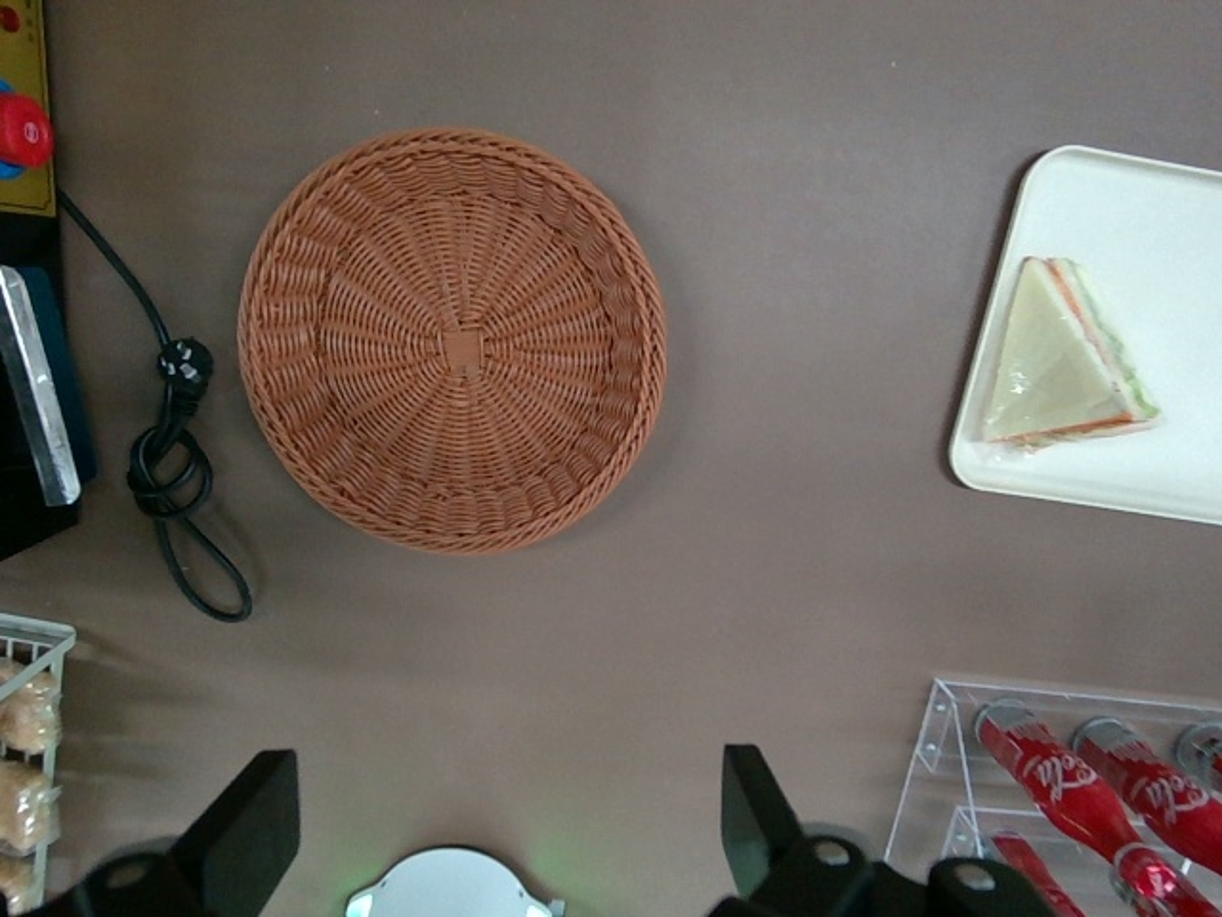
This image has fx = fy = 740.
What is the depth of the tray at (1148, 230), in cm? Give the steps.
Real size ≈ 27.4 cm
Opposite edges: (1081, 505), (1132, 156)
Size in the image = √((1132 − 1081)² + (505 − 156)²) = 353 px
Depth = focal length × real size / size in the image = 740 × 27.4 / 353 = 57.4 cm
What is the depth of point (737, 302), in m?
0.568
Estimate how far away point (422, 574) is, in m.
0.607
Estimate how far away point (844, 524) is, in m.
0.614
